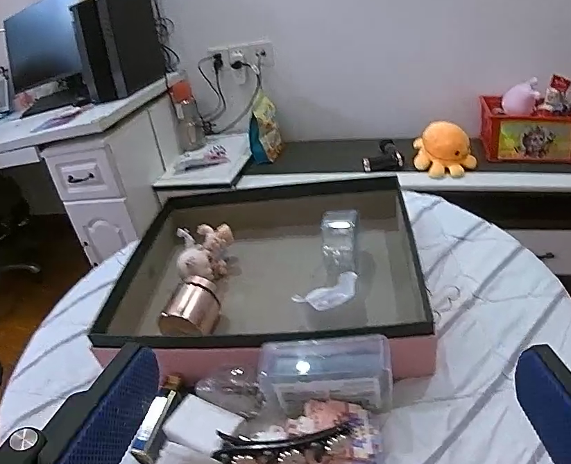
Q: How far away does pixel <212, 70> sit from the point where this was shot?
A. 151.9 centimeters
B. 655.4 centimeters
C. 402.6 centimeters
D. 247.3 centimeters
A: A.
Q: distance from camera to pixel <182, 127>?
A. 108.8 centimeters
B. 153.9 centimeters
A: B.
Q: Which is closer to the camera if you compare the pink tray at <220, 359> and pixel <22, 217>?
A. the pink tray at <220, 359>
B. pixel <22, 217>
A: A.
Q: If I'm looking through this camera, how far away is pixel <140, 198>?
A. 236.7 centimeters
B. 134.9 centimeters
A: B.
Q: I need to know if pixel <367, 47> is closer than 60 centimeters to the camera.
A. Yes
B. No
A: B.
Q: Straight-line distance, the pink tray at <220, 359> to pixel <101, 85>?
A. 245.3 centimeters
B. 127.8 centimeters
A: B.
